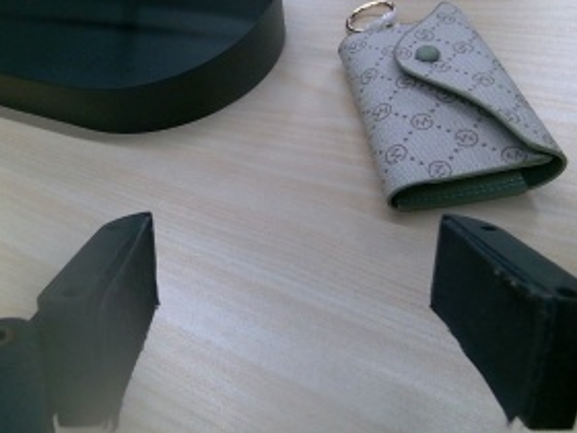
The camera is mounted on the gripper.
Q: What gripper opening do I need for the grey patterned key pouch? Answer in centimeters. Round it.
A: Roughly 6 centimeters.
Q: Which is further off, the tray or the grey patterned key pouch?
A: The tray.
